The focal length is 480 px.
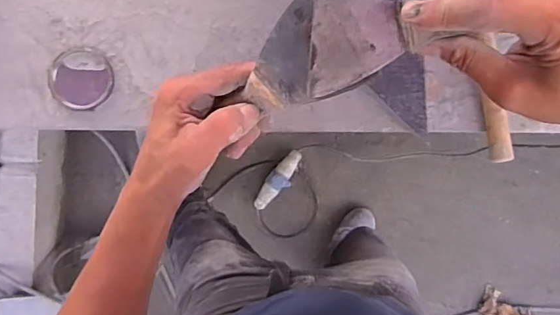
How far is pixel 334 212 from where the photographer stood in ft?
4.935

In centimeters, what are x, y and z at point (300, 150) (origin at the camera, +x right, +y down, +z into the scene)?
(6.4, -2.5, 150.1)

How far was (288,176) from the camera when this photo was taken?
146.6 cm

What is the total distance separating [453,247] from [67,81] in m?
1.262

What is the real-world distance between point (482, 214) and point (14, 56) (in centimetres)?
135.9

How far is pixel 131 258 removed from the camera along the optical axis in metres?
0.391

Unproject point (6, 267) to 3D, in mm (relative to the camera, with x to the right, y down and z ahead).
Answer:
(-706, 281, 1296)

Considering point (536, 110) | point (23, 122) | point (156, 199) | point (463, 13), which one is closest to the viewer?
point (463, 13)

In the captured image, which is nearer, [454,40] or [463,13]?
[463,13]

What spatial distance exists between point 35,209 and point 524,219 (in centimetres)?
143.0

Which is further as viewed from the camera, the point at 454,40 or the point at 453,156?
the point at 453,156

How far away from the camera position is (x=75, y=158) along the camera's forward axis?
1.480 metres

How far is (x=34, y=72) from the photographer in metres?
0.705

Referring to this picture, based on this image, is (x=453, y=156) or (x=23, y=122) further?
(x=453, y=156)

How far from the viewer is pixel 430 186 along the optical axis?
1.513 meters

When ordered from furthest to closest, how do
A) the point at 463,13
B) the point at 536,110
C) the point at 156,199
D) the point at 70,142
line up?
1. the point at 70,142
2. the point at 156,199
3. the point at 536,110
4. the point at 463,13

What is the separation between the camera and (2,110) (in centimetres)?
69.9

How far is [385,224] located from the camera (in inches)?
59.13

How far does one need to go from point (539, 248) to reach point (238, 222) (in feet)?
3.121

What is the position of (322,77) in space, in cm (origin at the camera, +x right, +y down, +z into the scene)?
(2.7, -5.1, 30.0)

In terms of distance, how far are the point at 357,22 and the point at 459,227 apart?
54.37 inches

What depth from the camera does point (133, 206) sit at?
380 millimetres

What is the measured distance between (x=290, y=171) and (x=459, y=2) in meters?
1.208
